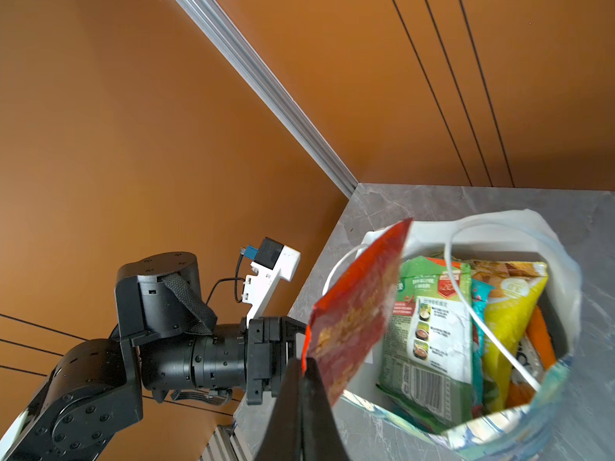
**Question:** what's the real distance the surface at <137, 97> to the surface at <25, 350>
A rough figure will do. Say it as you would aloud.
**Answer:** Four hundred sixty-three millimetres

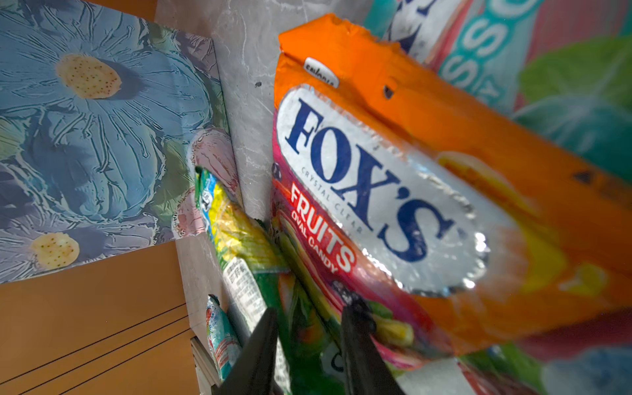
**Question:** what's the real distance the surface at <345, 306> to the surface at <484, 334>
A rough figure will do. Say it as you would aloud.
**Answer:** Forty-six millimetres

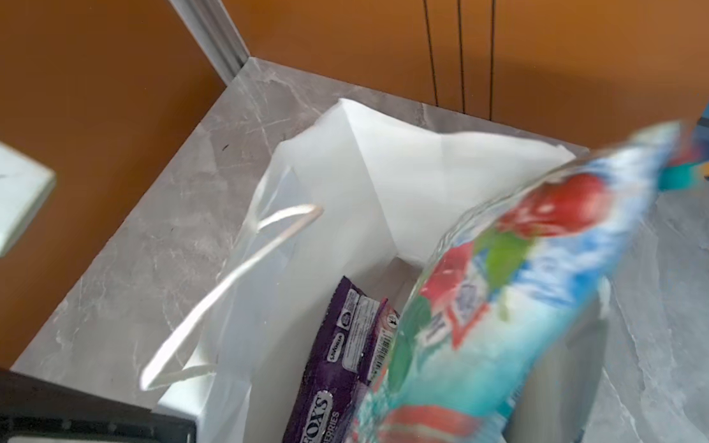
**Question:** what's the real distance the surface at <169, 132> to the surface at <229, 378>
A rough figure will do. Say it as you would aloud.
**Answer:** Five hundred twenty-three millimetres

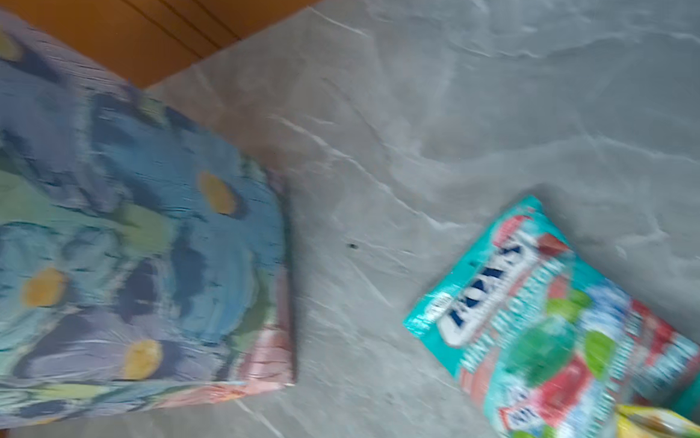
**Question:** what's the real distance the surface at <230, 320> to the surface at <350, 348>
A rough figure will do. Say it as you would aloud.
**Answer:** One hundred four millimetres

